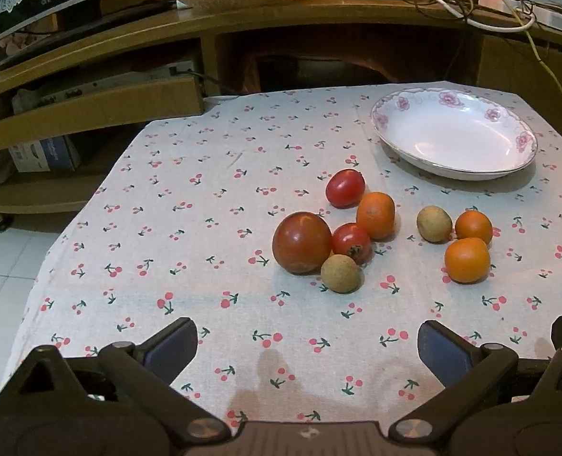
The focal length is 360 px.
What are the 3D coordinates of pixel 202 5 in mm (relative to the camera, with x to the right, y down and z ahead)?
(-107, -288, 388)

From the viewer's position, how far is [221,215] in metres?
0.302

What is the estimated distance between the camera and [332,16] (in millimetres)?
398

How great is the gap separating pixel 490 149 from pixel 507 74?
226 mm

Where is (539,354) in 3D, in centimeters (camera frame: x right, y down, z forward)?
(16.3, 8.0, 17.1)

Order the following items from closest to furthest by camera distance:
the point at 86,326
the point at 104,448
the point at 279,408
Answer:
the point at 104,448 < the point at 279,408 < the point at 86,326

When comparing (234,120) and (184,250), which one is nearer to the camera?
(184,250)

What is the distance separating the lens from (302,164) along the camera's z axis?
0.345 meters

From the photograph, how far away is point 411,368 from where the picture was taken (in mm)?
186

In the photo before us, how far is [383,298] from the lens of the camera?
225mm

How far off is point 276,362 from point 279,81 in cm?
45.6

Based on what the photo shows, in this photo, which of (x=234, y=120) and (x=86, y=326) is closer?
(x=86, y=326)

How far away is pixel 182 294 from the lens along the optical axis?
0.243 metres

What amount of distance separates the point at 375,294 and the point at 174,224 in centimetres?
17.7

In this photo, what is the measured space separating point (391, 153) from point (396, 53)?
0.274 meters

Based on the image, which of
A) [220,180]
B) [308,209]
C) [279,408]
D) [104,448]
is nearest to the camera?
[104,448]

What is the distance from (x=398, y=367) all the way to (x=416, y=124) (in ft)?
0.928

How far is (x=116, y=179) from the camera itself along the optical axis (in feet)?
1.179

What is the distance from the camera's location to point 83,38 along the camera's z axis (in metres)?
0.519

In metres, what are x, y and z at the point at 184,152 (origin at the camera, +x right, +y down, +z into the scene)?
(-0.109, -0.085, 0.384)

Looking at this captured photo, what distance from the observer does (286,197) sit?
1.019 feet

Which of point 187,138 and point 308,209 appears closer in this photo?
point 308,209

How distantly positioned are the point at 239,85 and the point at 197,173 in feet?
0.742
